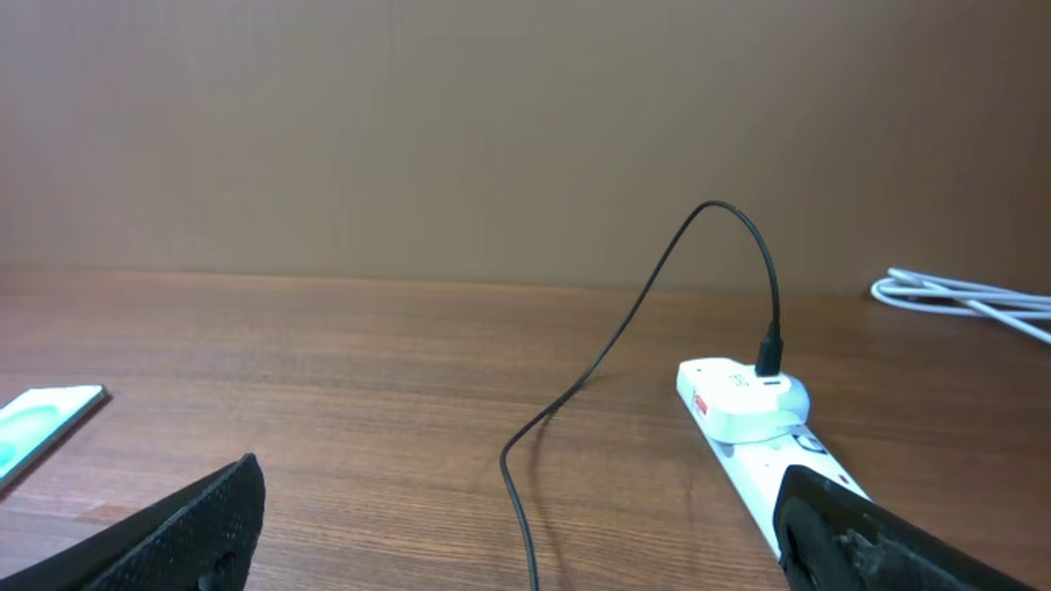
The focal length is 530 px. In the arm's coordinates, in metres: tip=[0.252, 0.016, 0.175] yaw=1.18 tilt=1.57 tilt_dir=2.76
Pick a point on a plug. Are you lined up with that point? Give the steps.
Plug: pixel (748, 399)
Going straight down, the gripper lands: below the image
Gap right in the image ≈ 0.140 m
Gap up in the image ≈ 0.207 m
Image right, in the arm's axes = (cos(yaw), sin(yaw)) = (cos(1.18), sin(1.18)) = (0.381, 0.925)
Image up, in the arm's axes = (-sin(yaw), cos(yaw)) = (-0.925, 0.381)
Move = gap right · image right + gap up · image up = 0.140 · (0.381, 0.925) + 0.207 · (-0.925, 0.381) = (-0.138, 0.208) m
Target = tip + move = (0.252, 0.016) + (-0.138, 0.208) = (0.114, 0.224) m
Length of the move = √((-0.138)² + 0.208²) = 0.250 m
Lined up (within 0.02 m)? 0.250 ≥ 0.02, so no
